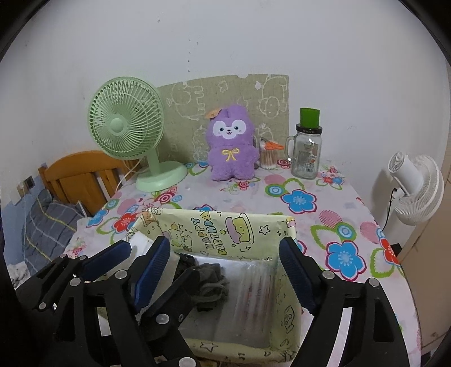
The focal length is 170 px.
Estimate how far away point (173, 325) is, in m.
0.066
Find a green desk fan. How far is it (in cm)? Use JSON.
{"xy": [126, 117], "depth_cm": 31.2}
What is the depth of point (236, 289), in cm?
20.1
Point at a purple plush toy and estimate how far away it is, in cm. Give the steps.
Position in the image: (229, 135)
Opposite edges: (208, 145), (252, 141)
Size in the image = √((252 − 208)² + (145 − 141)²) = 44 px
Physical size ≈ 12.0 cm
Depth = focal length × physical size / size in the image = 170 × 12.0 / 44 = 46.4 cm
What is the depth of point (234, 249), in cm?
22.3
